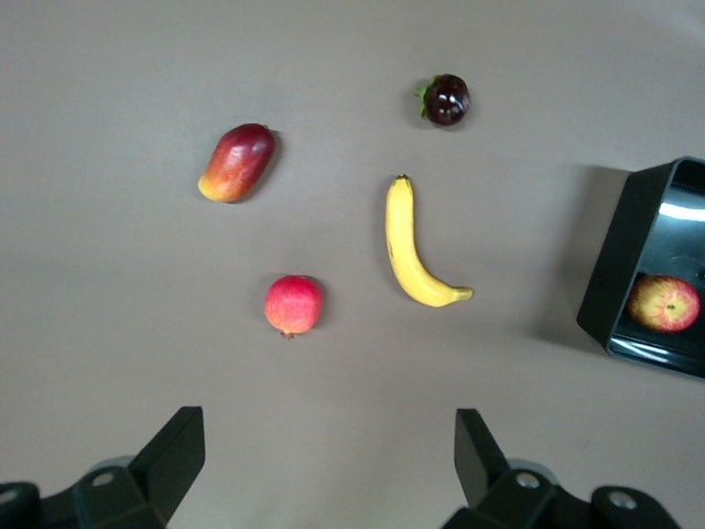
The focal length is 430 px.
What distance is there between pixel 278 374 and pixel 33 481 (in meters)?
0.458

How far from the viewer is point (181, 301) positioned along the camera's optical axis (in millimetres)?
633

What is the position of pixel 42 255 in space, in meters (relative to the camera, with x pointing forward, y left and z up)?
(0.632, 0.469, 0.021)

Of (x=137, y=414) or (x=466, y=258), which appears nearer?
(x=466, y=258)

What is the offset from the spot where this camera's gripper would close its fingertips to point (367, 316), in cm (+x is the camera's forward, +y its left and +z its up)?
(45.7, -2.7, -0.7)

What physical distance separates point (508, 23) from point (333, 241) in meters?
0.365

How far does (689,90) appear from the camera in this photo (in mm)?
547

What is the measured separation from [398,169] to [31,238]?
1.803ft

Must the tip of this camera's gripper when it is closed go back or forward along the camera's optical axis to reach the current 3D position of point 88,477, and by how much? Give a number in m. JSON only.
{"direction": "back", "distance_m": 0.062}

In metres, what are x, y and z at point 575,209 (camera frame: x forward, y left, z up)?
(0.580, -0.300, 0.081)

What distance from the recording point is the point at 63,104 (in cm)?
59.4

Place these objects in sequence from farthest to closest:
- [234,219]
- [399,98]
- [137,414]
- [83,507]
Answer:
[137,414] → [234,219] → [399,98] → [83,507]

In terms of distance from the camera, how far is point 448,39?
21.74 inches

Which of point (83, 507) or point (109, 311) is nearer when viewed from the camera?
point (83, 507)

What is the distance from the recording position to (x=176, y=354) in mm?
647

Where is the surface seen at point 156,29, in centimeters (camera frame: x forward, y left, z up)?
(57.1, 26.9, 32.4)

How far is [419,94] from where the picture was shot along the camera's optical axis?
55.2cm

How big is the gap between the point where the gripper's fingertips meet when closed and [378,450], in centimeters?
53.7

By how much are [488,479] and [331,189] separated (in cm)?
51.3

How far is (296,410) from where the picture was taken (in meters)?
0.651

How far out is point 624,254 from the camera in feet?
1.721

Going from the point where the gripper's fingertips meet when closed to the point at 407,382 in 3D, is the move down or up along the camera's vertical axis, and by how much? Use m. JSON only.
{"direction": "down", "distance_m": 0.106}

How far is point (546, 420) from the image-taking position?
0.631m

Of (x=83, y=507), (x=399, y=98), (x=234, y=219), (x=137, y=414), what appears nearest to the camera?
(x=83, y=507)

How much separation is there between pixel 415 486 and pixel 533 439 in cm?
19.4

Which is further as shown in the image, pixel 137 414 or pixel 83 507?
pixel 137 414

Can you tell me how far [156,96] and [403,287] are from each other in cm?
42.9
